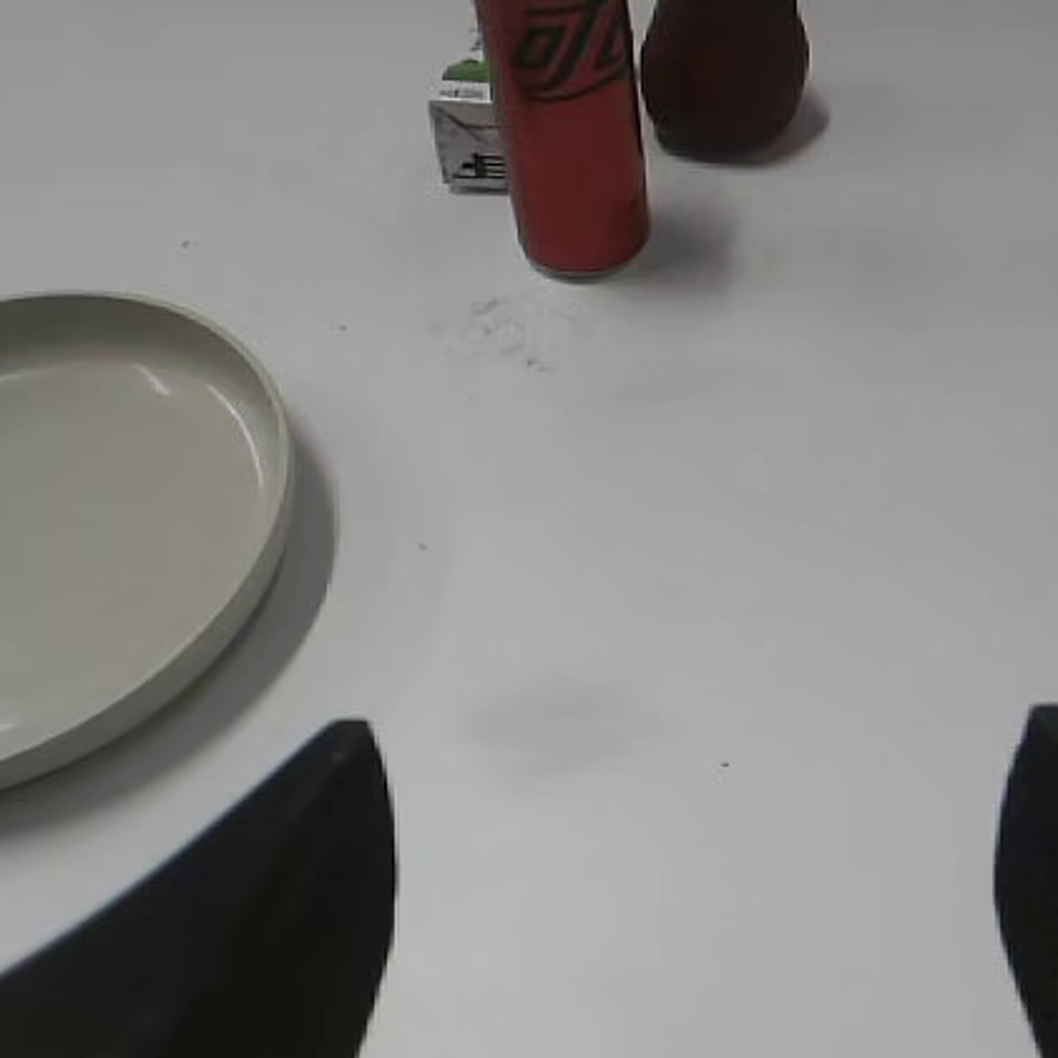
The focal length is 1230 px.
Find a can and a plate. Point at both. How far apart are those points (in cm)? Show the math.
Can: pixel (561, 56), depth ≈ 42.4 cm
Plate: pixel (96, 441), depth ≈ 44.9 cm
Difference across the image ≈ 21.4 cm
Depth difference = 44.9 − 42.4 = 2.5 cm
Distance = √(difference across the image² + depth difference²) = √(21.4² + 2.5²) = 21.5 cm
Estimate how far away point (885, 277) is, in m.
0.497
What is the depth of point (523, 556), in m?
0.420
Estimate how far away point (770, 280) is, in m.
0.500
